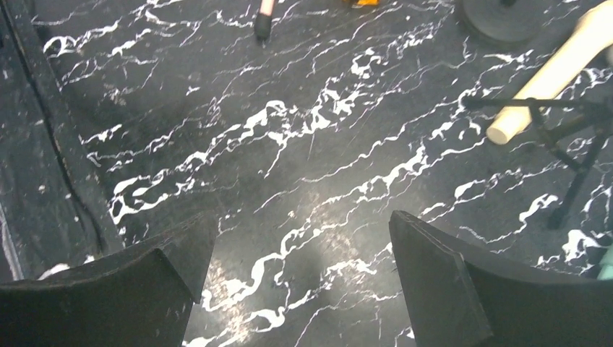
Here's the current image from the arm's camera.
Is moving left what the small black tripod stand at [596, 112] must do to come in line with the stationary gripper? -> yep
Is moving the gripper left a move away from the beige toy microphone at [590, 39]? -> yep
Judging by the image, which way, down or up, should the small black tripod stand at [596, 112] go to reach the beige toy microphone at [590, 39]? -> up
